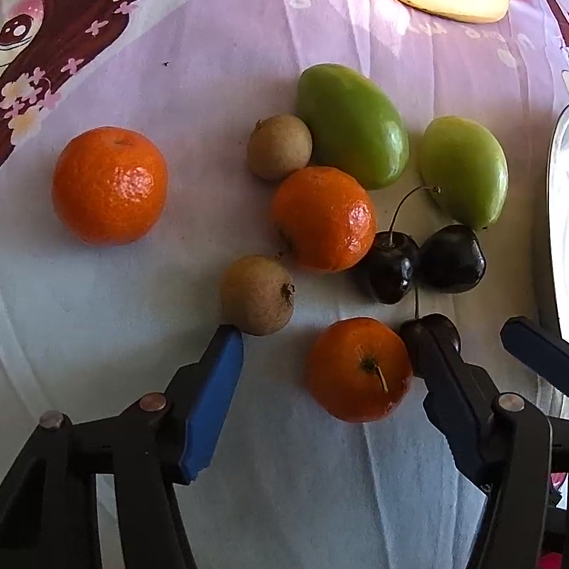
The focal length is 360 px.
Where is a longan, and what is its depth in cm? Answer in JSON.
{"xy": [257, 295], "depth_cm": 10.9}
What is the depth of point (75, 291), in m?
0.102
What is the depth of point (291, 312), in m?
0.119
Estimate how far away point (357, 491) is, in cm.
12.0
